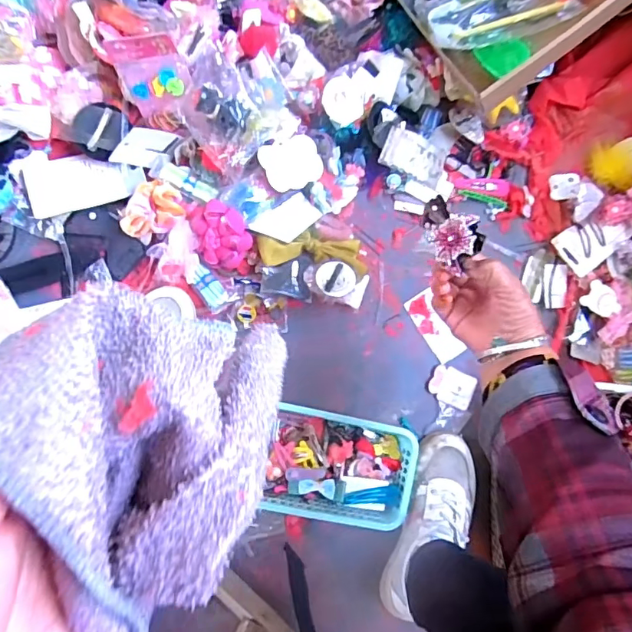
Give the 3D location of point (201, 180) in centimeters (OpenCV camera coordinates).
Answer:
(-14.8, -17.4, 64.4)

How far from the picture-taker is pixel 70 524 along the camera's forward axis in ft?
0.45

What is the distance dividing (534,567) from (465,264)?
0.828ft

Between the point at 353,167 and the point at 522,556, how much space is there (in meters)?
0.52

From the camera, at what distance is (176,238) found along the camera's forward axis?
2.027ft

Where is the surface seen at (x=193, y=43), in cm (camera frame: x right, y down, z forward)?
(-14.0, -31.1, 57.1)

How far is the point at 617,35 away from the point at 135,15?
25.50 inches

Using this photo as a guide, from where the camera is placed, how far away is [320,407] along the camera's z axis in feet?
2.25

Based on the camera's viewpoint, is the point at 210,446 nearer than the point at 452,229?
Yes

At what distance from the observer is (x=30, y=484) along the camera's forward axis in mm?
132

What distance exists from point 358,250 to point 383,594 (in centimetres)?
45.5

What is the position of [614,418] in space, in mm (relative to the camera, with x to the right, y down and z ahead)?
(374, 128, 627)

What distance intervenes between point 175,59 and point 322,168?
21.6 centimetres

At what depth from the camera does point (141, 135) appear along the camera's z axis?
24.09 inches

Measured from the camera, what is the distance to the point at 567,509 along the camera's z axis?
327mm

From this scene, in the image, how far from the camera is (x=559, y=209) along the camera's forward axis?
738 millimetres

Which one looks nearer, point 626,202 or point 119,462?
point 119,462

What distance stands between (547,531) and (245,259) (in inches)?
18.31

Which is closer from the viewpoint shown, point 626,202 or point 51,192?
point 51,192

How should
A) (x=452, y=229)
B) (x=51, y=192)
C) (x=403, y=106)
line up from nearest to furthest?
1. (x=452, y=229)
2. (x=51, y=192)
3. (x=403, y=106)

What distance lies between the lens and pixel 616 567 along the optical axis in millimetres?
287

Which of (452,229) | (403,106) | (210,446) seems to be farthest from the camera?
(403,106)

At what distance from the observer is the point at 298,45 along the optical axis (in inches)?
25.11
